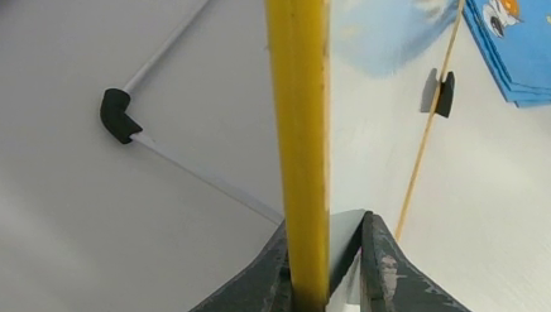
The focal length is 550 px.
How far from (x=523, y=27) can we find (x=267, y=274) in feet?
1.651

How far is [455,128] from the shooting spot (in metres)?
0.389

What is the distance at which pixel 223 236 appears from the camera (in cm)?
25.3

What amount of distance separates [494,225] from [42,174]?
0.923 ft

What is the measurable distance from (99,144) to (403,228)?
17.3 centimetres

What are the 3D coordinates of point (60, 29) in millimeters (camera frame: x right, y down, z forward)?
(-96, -57, 257)

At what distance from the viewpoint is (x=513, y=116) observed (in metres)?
0.444

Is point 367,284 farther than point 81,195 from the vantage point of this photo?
No

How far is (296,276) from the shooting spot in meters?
0.096

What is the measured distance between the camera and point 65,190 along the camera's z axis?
0.226m

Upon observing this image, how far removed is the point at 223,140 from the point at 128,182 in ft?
0.179

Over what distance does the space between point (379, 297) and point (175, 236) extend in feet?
0.542

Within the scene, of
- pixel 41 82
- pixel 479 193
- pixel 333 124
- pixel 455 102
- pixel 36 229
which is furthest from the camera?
pixel 455 102

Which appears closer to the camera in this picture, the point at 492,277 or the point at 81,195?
the point at 81,195

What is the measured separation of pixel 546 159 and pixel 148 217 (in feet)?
1.152

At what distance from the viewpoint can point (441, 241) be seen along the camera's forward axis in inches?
12.87

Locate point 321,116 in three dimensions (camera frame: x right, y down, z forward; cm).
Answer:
(0.6, -0.5, 7.2)

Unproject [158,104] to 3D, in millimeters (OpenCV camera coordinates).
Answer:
(-54, -24, 267)

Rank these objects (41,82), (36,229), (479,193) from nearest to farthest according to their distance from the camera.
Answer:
(36,229)
(41,82)
(479,193)

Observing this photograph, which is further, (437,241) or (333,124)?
(437,241)

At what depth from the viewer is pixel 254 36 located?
1.054 ft

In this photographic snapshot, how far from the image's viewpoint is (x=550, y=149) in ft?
1.490

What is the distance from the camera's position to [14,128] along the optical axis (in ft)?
0.747
